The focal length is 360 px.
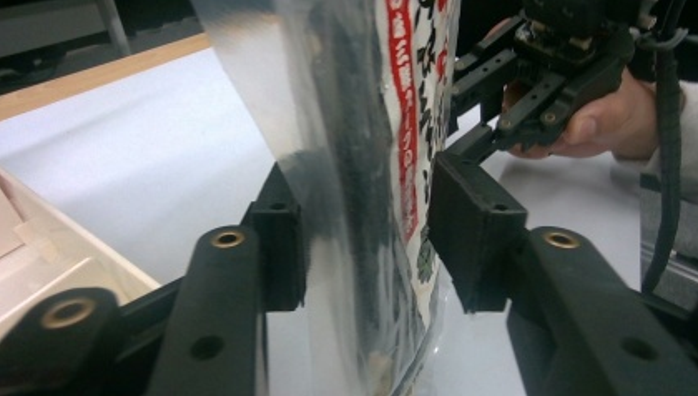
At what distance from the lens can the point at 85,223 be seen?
0.794 feet

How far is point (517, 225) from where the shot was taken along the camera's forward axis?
0.078m

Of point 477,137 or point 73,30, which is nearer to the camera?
point 477,137

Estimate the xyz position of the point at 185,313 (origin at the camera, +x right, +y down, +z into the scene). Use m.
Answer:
(-0.027, 0.019, 0.058)

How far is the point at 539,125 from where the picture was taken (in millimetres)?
206

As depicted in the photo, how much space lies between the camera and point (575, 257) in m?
0.069

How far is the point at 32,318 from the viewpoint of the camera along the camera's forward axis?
6.0cm

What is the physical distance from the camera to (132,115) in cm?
34.3

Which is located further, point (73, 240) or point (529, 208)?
point (529, 208)

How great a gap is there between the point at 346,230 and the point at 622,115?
0.230 meters

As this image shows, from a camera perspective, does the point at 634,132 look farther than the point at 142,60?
No

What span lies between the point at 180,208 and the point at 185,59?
10.62 inches

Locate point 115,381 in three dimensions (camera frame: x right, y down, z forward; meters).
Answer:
(-0.040, 0.032, 0.062)

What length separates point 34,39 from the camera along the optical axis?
1.419 meters

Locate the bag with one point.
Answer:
(363, 165)

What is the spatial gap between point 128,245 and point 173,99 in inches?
7.72

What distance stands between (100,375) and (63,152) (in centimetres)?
31.5

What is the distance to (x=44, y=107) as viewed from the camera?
34.2 centimetres
